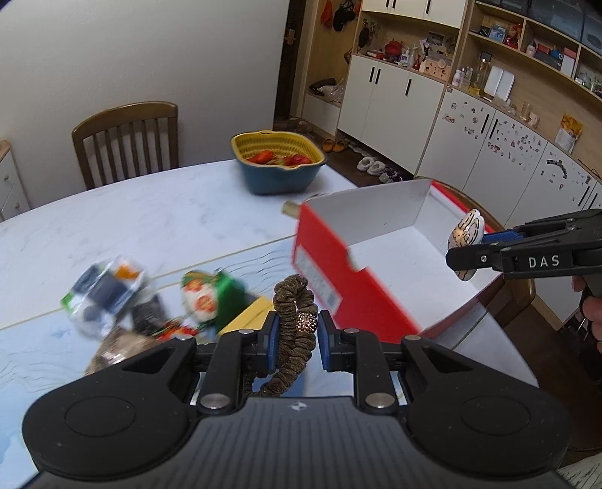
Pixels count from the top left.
Roughly how far is the spot at <152, 299> from the spot at <499, 100> in the actual scene in centimetres? Tell me briefly.

Going straight from the spot at <152, 299> to the spot at <499, 100> covers 226.8 centimetres.

Roughly how far is the spot at <395, 228> from the spot at <117, 152> in the actual scene in centimetres? Tell me briefly.

Going straight from the spot at <395, 228> to the spot at <117, 152> covers 111.3 centimetres.

Roughly how far is the spot at <435, 461> from the spot at <350, 402> in the actual scene in centimetres? Tell me briefly.

Going straight from the spot at <435, 461> to the spot at <350, 402> covers 2.6 centimetres.

